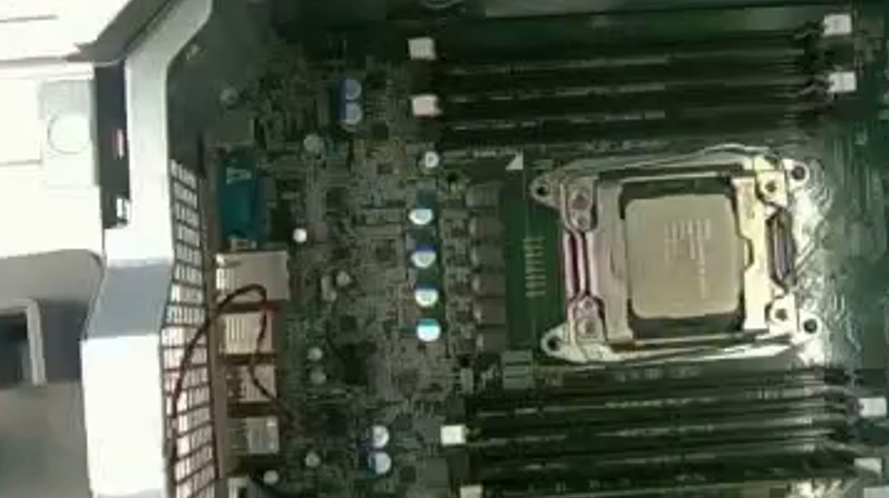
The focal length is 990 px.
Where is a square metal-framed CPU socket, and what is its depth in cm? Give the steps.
Location: (676, 242)
Opposite edges: (563, 263), (792, 248)
Size in the image = √((792 - 563)² + (263 - 248)²) = 229 px
Physical size ≈ 8.3 cm
Depth = focal length × physical size / size in the image = 990 × 8.3 / 229 = 35.9 cm
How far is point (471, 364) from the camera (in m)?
0.357
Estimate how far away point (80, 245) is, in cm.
37.3
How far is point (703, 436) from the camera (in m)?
0.356
